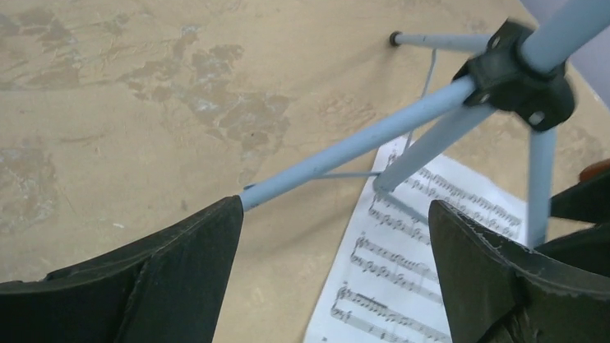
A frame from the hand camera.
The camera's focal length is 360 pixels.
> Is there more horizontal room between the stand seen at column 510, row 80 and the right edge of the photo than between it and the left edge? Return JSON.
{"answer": "no"}
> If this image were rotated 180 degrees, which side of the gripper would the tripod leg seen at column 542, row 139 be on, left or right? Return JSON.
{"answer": "left"}
